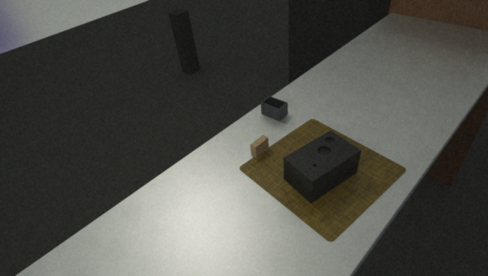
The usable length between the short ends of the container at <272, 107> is 6.4 centimeters.
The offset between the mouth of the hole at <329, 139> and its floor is 0.6 centimeters.
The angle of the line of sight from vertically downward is 49°.
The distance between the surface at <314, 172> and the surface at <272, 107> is 32.4 centimeters.
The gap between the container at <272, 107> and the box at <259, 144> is 12.2 centimeters.
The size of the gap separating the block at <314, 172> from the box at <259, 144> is 10.5 centimeters.
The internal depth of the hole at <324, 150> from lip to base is 0.8 centimeters.
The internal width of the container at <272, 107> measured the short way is 3.8 centimeters.
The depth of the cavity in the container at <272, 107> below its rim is 4.0 centimeters.
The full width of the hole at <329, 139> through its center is 2.3 centimeters.
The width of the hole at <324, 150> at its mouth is 3.1 centimeters.
